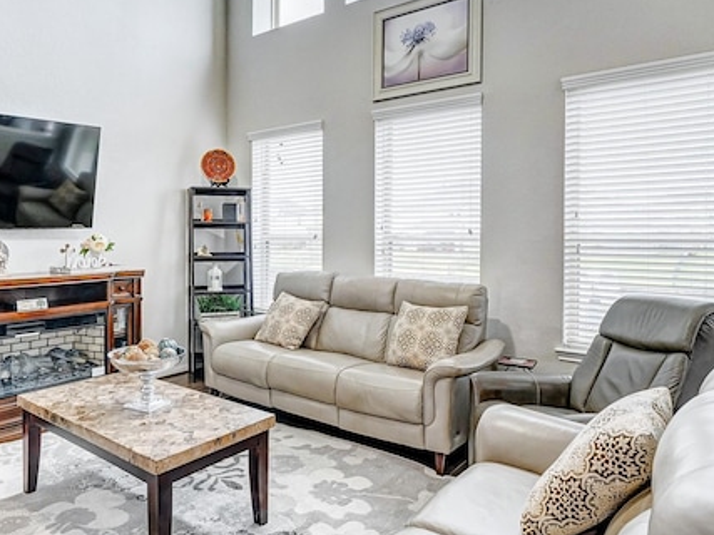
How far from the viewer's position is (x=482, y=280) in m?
4.10

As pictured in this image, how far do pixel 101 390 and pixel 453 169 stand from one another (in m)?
2.83

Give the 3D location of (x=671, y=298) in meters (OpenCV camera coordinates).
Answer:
(1.56, 0.16, 3.03)

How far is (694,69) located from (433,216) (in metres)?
1.75

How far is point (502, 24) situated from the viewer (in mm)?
3967

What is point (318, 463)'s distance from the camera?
3225 millimetres

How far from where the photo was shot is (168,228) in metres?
5.03

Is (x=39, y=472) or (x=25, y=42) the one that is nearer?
(x=39, y=472)

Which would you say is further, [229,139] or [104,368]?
[229,139]

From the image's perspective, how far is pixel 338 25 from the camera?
4745 mm

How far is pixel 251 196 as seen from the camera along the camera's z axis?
5.37 m

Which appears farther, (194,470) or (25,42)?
(25,42)

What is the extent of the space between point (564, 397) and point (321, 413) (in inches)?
56.8

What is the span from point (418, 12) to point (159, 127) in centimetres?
240

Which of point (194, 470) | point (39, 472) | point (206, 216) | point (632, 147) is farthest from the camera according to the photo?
point (206, 216)

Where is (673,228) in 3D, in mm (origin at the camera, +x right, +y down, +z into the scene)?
(1776, -220, 3435)

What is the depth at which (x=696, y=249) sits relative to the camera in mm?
3379

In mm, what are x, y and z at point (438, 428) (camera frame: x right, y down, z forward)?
(441, 892, 3158)

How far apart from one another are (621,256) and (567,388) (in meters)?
1.01

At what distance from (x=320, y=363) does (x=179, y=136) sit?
2.73 metres

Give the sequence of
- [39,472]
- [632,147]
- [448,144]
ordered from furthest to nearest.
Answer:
[448,144] → [632,147] → [39,472]

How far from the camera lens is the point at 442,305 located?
3.88 metres

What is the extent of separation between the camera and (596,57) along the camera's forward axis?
364 cm
